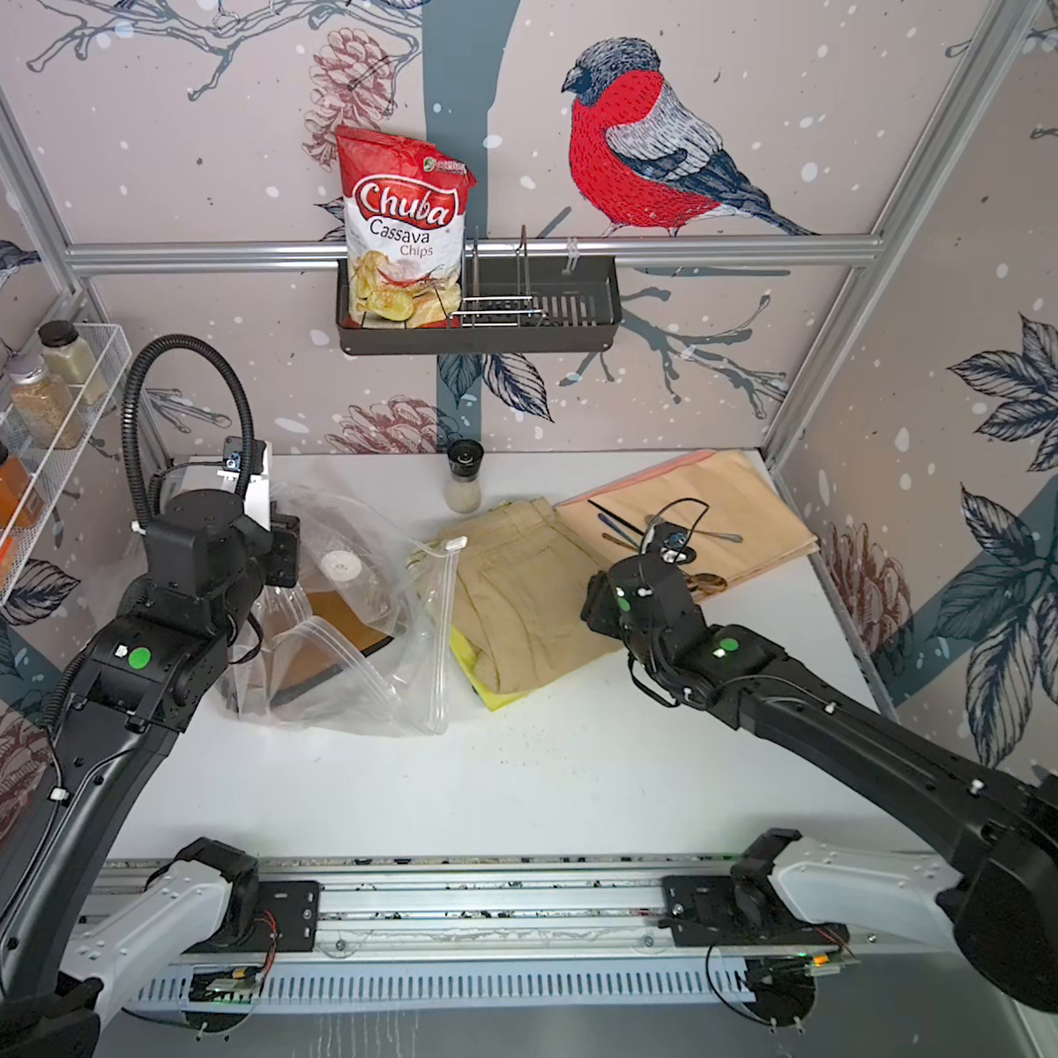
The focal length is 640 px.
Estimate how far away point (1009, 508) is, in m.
0.77
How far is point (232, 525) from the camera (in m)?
0.48
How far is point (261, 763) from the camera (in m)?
0.87
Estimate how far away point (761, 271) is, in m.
1.02
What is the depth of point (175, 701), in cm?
45.0
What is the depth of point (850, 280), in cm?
99.9
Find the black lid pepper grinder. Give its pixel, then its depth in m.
(465, 454), 1.078 m
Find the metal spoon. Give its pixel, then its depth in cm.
(730, 536), 112.0 cm
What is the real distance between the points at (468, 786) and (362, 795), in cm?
14.2
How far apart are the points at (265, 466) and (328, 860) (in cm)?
53.1
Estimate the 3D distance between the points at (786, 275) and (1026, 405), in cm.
40.7
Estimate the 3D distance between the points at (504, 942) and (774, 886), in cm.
30.0
